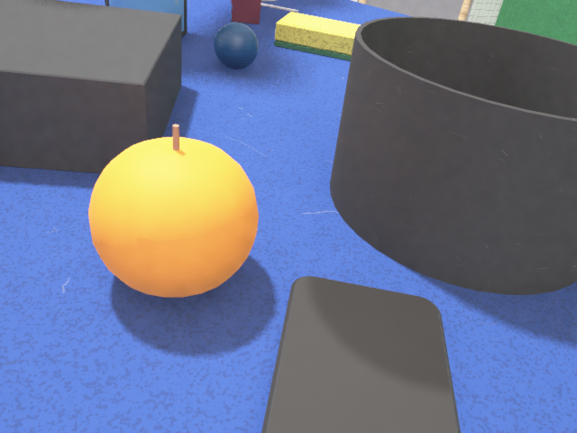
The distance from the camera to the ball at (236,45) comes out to 44.6 centimetres.
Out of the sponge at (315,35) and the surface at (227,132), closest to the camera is the surface at (227,132).
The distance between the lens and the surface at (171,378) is 18.1 centimetres.
